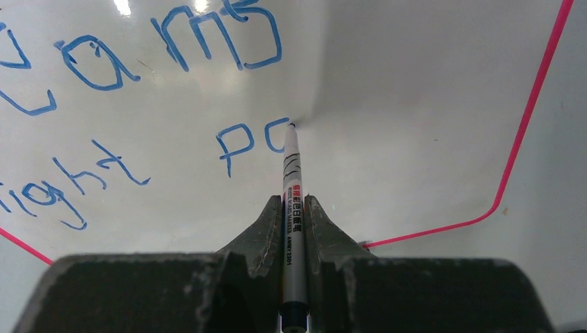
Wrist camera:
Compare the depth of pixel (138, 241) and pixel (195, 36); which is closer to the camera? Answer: Pixel (195, 36)
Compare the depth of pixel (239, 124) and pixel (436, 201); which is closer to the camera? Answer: Pixel (239, 124)
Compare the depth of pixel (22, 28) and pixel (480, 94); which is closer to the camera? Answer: Pixel (22, 28)
